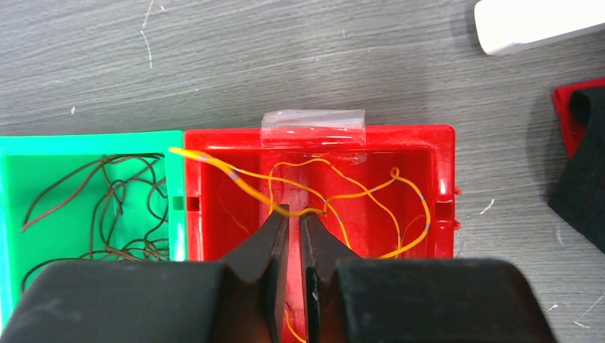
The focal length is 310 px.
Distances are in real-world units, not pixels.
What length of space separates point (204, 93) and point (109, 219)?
12.2 cm

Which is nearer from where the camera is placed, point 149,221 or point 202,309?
point 202,309

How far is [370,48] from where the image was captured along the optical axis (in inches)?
7.87

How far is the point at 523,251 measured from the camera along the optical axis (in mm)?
191

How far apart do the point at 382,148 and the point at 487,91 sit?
0.107m

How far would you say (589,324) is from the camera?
0.186 metres

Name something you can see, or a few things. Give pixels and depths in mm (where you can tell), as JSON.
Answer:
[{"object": "red bin", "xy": [443, 171], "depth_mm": 124}, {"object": "orange cable", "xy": [357, 193]}, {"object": "green bin", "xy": [85, 146], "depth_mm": 156}]

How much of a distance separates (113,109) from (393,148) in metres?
0.221

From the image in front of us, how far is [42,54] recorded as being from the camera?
25.1 cm

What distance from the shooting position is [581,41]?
0.176 meters

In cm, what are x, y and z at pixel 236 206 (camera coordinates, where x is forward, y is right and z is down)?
(17.3, -3.5, 1.8)

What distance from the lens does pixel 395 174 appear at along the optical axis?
0.198 meters

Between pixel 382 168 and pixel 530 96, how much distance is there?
0.097 m

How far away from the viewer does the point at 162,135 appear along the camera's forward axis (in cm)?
14.8

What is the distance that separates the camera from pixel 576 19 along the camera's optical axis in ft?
0.519

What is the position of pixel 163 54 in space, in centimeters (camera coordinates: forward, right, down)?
(22.9, -10.1, -9.0)

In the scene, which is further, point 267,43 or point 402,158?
point 267,43

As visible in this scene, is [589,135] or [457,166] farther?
[457,166]
